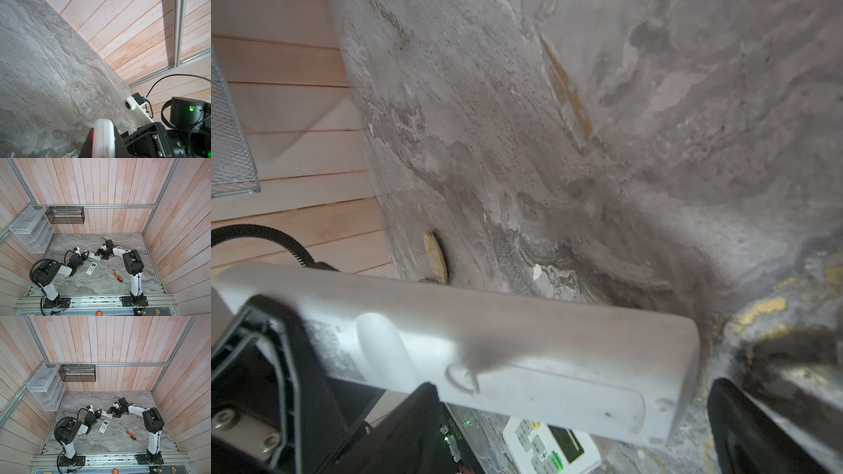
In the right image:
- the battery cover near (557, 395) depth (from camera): 9.4 cm
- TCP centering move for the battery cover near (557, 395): left by 0.4 cm / up by 0.1 cm
